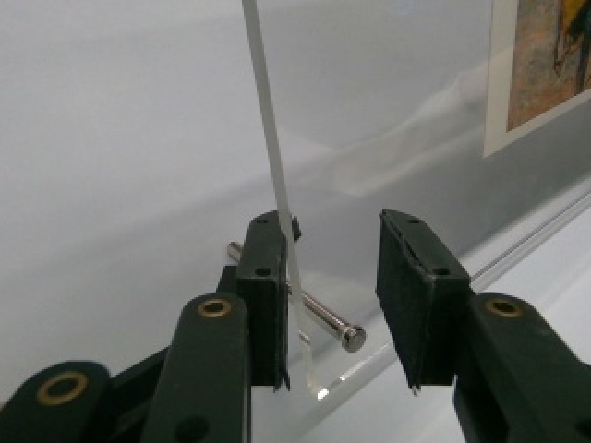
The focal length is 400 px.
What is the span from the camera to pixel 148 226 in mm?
161

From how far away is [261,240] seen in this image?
0.090 meters

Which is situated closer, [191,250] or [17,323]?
[17,323]

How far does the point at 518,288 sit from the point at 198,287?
143 mm

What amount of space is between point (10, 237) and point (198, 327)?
0.121m

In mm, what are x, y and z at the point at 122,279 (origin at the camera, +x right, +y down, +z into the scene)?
(-63, 21, 146)

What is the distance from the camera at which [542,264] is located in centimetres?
19.7

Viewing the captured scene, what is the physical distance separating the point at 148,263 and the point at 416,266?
10.8 centimetres

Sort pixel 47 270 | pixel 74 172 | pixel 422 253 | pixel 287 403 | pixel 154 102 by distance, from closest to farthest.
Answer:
pixel 422 253 → pixel 287 403 → pixel 47 270 → pixel 74 172 → pixel 154 102

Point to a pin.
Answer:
(316, 316)

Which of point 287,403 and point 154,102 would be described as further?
point 154,102

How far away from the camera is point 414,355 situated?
0.079m

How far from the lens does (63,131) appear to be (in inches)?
7.11

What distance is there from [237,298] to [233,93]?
0.172 metres

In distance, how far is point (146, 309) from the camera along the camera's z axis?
141 mm

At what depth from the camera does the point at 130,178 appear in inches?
6.82

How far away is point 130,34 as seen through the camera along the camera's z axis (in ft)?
0.766

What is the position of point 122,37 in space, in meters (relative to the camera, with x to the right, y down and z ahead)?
(-0.100, -0.107, 0.231)
